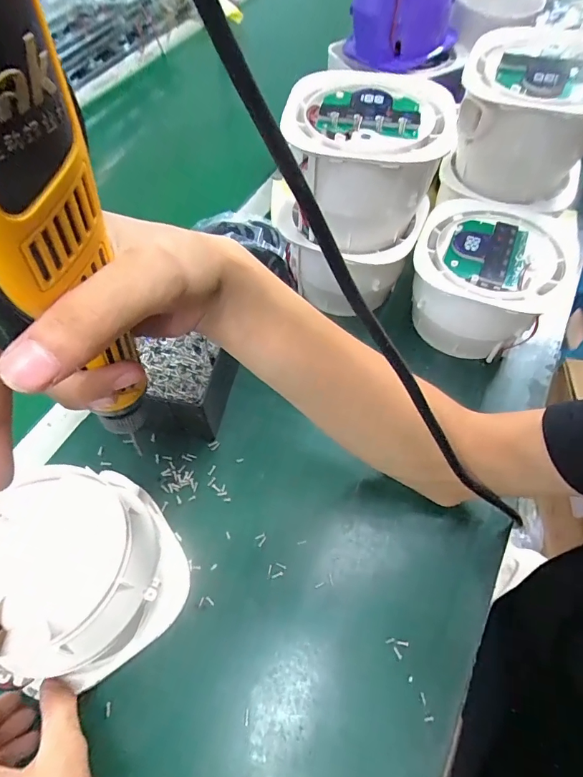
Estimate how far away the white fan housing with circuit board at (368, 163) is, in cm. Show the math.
Opposite edges: (368, 72), (368, 253)
Actual size ≈ 16.4 cm
Size in pixels = 253 - 72 = 181 px
Focal length ≈ 420 px
Distance from the camera = focal length × actual size / size in pixels = 420 × 16.4 / 181 = 38.1 cm
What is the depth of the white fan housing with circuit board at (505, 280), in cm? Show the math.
Opposite edges: (413, 280), (577, 280)
Actual size ≈ 16.7 cm
Size in pixels = 577 - 413 = 164 px
Distance from the camera = focal length × actual size / size in pixels = 420 × 16.7 / 164 = 42.8 cm
